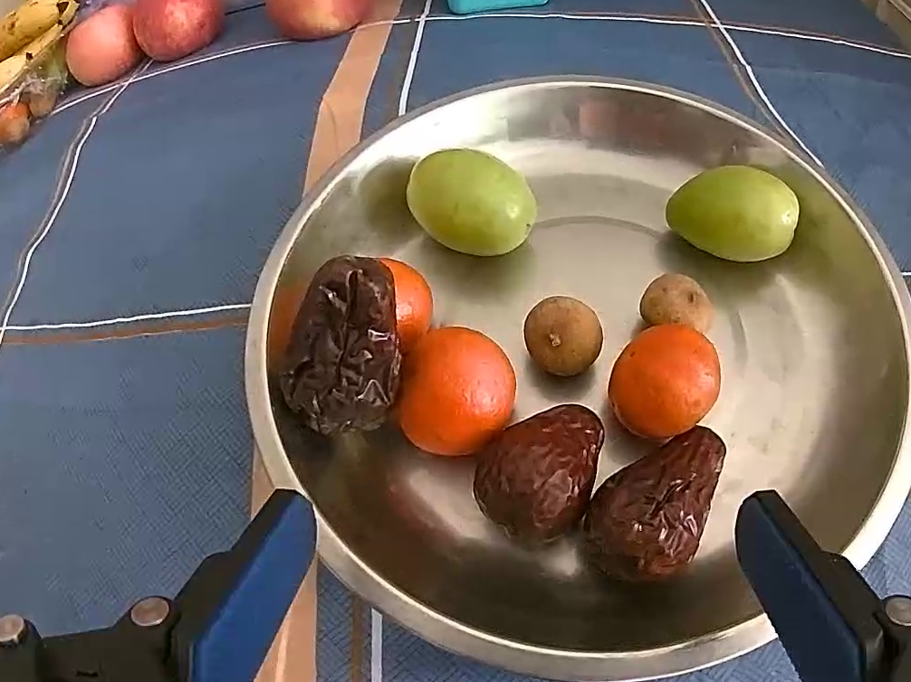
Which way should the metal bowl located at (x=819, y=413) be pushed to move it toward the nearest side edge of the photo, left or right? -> right
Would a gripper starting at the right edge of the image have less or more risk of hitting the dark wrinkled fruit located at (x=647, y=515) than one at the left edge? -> more
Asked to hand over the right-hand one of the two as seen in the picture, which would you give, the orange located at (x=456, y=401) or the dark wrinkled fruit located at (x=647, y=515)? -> the dark wrinkled fruit
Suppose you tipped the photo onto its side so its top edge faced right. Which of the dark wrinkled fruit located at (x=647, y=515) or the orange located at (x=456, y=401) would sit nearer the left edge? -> the dark wrinkled fruit
